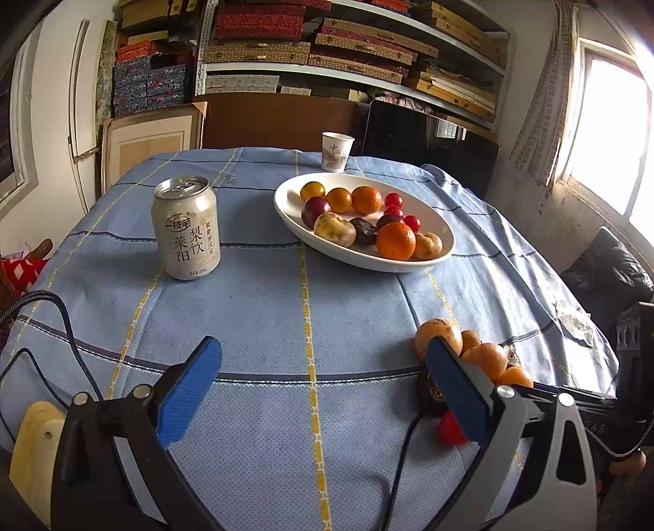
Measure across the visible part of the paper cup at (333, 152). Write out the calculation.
Actual span ≈ 6.1 cm
Edges: (321, 151), (349, 154)
Span in the image = √((349 - 321)² + (154 - 151)²) = 28 px
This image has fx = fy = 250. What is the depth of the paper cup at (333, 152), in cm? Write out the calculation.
Depth = focal length · actual span / span in the image = 250 · 6.1 / 28 = 54.5 cm
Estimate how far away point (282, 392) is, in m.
0.163
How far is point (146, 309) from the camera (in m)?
0.190
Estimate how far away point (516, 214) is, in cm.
130.2
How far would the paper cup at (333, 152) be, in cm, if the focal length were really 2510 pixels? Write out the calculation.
Depth = focal length · actual span / span in the image = 2510 · 6.1 / 28 = 546.8 cm
